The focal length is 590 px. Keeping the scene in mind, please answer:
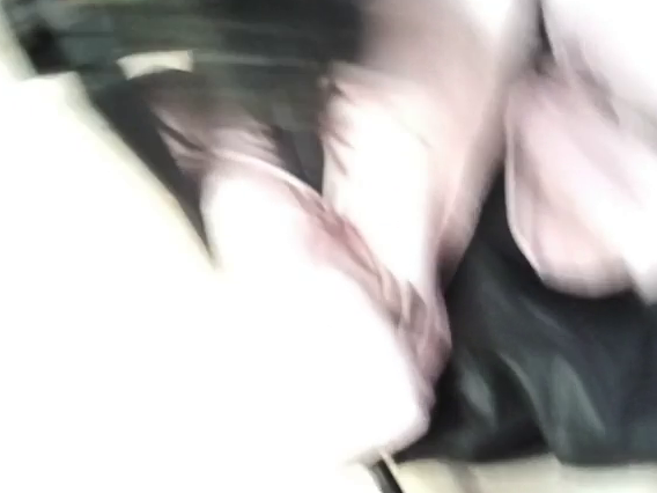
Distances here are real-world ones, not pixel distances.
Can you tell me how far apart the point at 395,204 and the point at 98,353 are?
0.137 m

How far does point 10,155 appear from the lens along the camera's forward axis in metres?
0.262

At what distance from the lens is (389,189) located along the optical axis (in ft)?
0.536

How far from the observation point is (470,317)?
176mm

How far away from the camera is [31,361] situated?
0.226 metres

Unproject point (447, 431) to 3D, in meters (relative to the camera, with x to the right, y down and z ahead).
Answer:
(0.036, 0.056, 0.175)

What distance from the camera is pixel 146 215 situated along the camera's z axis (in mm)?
242

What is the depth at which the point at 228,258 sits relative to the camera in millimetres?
175

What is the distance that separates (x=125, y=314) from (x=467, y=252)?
0.452 ft

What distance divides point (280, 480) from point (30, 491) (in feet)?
0.333

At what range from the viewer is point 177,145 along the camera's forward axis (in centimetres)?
16.3

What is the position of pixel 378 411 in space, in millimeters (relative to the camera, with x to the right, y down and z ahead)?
(13, 43, 152)

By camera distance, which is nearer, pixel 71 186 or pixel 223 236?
pixel 223 236

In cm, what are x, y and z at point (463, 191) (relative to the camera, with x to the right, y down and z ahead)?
(3.8, -1.5, 16.3)

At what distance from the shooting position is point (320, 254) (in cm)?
16.3

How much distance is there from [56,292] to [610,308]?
0.210 metres

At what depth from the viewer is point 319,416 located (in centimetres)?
16.1

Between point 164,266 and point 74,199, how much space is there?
0.058 meters

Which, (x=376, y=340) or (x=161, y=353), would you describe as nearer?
(x=376, y=340)

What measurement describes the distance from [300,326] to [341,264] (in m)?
0.021
